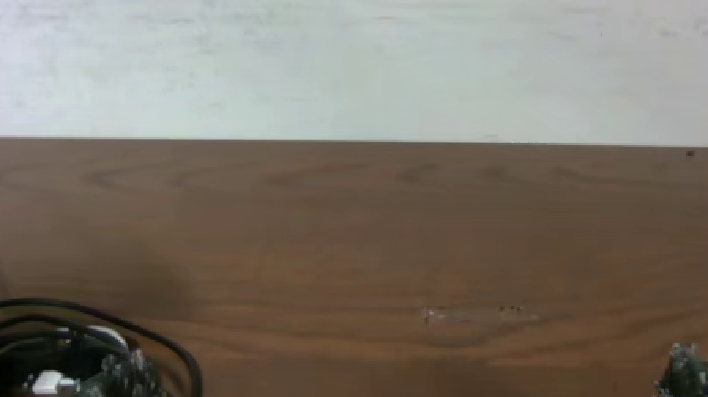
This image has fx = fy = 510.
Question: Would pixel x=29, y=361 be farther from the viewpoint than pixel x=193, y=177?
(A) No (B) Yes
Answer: A

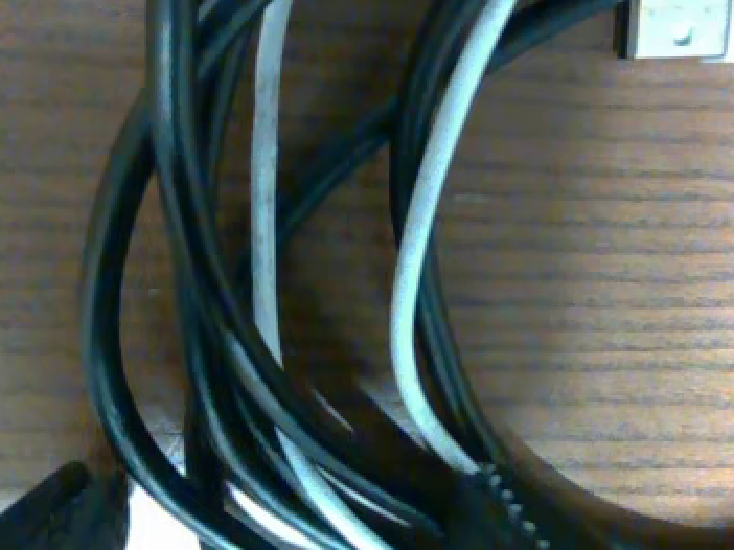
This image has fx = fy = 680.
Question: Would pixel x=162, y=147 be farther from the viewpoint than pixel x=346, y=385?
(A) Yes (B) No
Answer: B

